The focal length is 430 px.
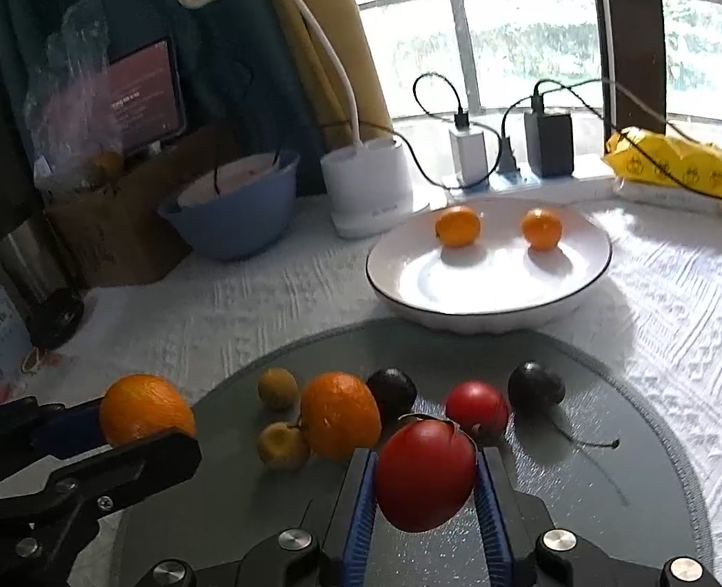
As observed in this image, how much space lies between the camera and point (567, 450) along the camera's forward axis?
0.173 metres

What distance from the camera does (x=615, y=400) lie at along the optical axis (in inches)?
7.31

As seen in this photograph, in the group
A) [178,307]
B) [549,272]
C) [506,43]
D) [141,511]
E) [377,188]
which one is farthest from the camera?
[506,43]

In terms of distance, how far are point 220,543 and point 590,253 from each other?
11.91 inches

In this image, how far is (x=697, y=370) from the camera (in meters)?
0.183

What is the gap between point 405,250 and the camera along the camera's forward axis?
13.56 inches

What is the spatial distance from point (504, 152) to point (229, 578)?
0.435m

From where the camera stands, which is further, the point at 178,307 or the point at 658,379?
the point at 178,307

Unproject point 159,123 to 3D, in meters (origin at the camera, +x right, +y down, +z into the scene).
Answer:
(-0.289, -0.245, 0.521)

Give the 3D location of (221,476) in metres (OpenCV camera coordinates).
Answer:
(-0.083, 0.101, 0.219)

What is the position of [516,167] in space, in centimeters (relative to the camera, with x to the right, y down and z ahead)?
(15.9, -13.7, 41.6)

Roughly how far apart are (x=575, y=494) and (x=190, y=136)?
563mm

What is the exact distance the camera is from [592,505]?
146 mm

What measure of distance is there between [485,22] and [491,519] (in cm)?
184.0

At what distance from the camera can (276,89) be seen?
47.1 centimetres

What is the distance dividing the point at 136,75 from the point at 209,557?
0.618m

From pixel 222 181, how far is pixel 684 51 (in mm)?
1951

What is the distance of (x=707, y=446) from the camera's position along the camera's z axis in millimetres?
146

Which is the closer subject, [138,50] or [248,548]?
[248,548]

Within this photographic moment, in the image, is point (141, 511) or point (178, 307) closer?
point (141, 511)

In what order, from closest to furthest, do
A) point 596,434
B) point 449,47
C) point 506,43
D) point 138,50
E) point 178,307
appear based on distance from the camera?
point 596,434 → point 178,307 → point 138,50 → point 506,43 → point 449,47

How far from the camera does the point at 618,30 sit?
0.342 m

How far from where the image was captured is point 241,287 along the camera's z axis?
1.312ft
